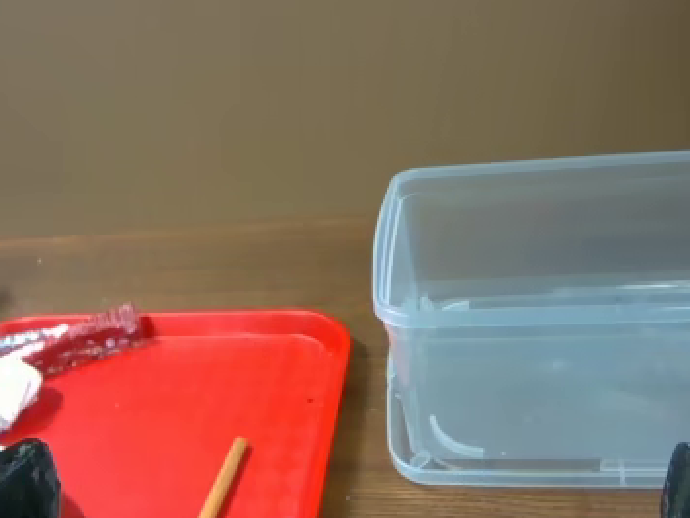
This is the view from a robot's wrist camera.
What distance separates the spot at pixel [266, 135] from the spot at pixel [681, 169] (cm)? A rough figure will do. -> roughly 36 cm
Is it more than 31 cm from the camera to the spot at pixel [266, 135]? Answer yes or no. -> yes
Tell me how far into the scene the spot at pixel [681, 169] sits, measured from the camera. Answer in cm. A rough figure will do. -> roughly 40 cm
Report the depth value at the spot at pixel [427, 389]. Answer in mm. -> roughly 312 mm
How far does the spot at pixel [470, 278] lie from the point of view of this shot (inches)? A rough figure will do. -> roughly 18 in
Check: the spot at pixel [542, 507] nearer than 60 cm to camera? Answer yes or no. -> yes
